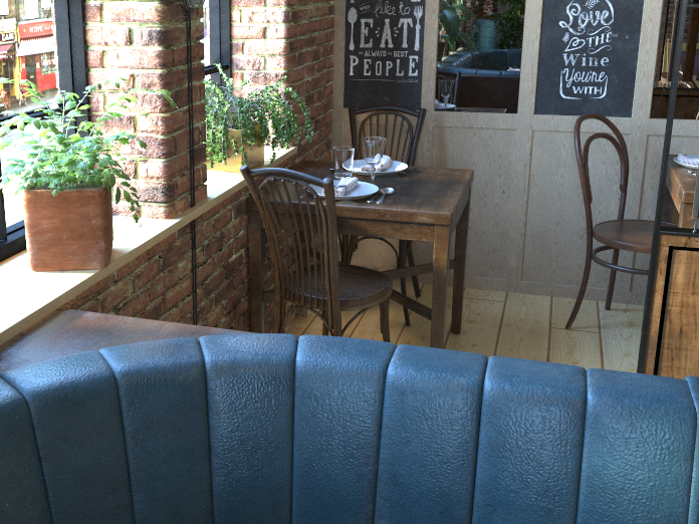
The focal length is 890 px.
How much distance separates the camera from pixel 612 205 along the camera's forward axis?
4289 mm

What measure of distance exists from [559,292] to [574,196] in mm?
478

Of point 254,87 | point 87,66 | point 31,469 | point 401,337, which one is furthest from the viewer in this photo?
point 401,337

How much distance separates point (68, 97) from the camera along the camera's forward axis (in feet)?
7.09

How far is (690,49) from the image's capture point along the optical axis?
4023 millimetres

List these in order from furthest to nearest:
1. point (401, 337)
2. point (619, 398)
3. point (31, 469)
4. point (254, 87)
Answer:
point (401, 337) → point (254, 87) → point (619, 398) → point (31, 469)

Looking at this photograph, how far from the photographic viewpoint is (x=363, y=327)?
13.1 ft

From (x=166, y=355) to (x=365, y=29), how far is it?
117 inches

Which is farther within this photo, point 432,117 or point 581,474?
point 432,117

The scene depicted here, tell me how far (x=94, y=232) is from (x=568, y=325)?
8.34 feet

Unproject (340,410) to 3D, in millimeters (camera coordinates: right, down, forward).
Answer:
(-17, 273, 1660)

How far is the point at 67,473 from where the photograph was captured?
4.98 feet

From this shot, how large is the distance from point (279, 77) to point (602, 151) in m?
1.57

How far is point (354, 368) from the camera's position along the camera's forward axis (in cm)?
166

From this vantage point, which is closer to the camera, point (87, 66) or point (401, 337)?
point (87, 66)

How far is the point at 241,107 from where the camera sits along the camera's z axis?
3.13m

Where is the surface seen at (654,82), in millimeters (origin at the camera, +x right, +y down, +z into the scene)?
(1325, -793, 4093)

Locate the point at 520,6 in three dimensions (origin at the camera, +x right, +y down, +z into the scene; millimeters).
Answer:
(765, -1160, 4112)

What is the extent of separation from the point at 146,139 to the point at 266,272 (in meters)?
1.17

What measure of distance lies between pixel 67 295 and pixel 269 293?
146 centimetres

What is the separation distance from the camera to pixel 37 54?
2.31 meters

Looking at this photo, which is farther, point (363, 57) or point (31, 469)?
point (363, 57)

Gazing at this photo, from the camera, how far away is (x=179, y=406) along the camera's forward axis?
1626 millimetres
